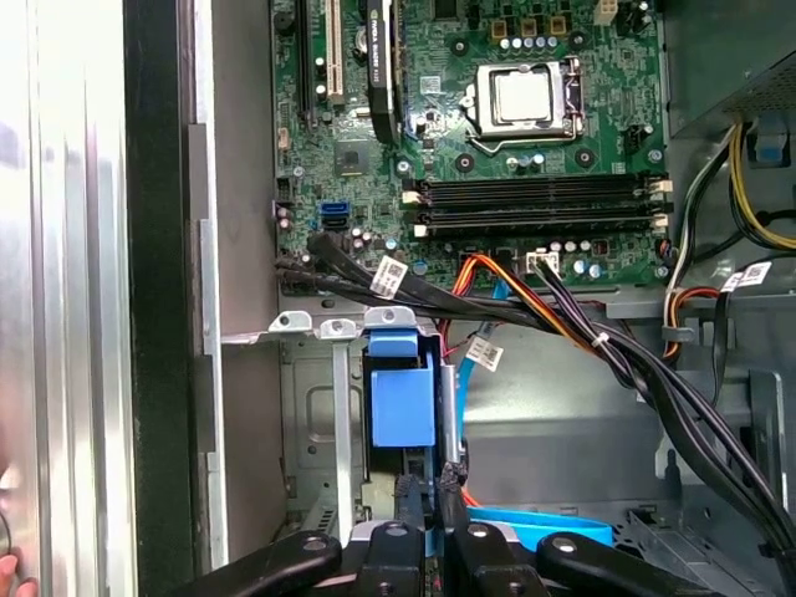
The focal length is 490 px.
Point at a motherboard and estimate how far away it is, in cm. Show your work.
Pixel: (449, 129)
Edge pixels: (275, 143), (663, 143)
Span in the image = 663 - 275 = 388 px
Physical span ~ 24.3 cm
Depth = focal length * physical span / span in the image = 490 * 24.3 / 388 = 30.7 cm
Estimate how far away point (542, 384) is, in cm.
32.1
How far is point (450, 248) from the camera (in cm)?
29.9
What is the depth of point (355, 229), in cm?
30.3
